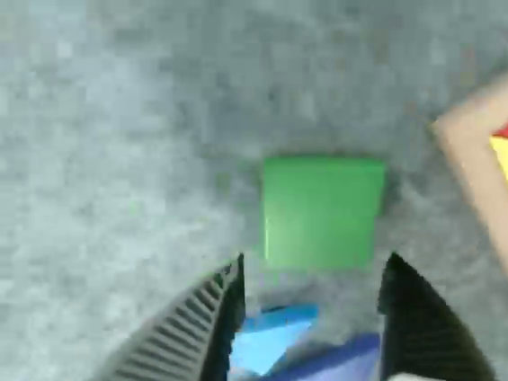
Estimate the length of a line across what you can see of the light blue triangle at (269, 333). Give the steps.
Physical size: about 1.7 cm
Edge pixels: (253, 317), (286, 350)
Apparent size = sqrt((286 - 253)^2 + (350 - 317)^2) = 47 px
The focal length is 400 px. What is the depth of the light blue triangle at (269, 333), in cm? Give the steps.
Depth = focal length * physical size / apparent size = 400 * 1.7 / 47 = 14.5 cm
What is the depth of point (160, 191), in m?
0.129
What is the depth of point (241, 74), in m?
0.114
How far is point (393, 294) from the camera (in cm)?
10.8
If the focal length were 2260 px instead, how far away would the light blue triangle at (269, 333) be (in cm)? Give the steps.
Depth = focal length * physical size / apparent size = 2260 * 1.7 / 47 = 81.7 cm
